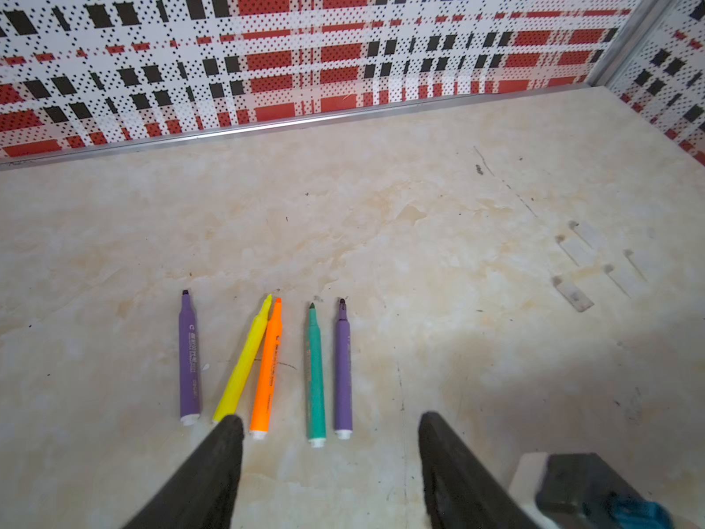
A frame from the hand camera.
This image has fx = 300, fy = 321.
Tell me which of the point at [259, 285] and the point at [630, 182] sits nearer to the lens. The point at [259, 285]
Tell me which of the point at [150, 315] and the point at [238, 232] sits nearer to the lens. The point at [150, 315]
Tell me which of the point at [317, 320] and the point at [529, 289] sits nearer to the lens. The point at [317, 320]
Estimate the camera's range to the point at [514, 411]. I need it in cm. 29.3 cm
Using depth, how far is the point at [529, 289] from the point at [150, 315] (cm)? 42.0 cm
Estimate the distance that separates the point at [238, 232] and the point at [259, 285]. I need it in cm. 7.5 cm
